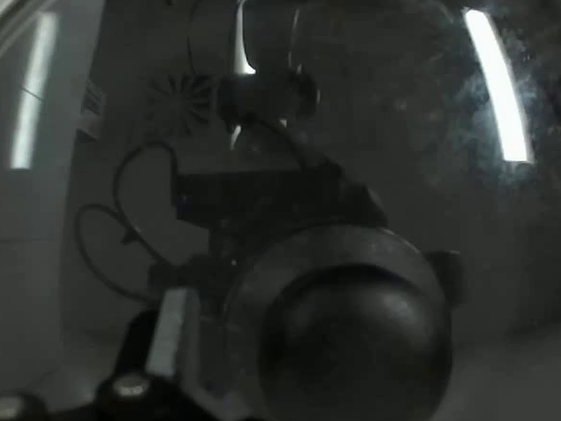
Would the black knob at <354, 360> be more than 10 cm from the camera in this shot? Yes
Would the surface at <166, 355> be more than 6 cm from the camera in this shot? Yes
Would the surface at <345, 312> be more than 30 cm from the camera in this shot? No
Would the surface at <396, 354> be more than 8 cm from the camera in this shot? Yes
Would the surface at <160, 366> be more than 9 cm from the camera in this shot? Yes
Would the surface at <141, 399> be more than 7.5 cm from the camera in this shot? Yes
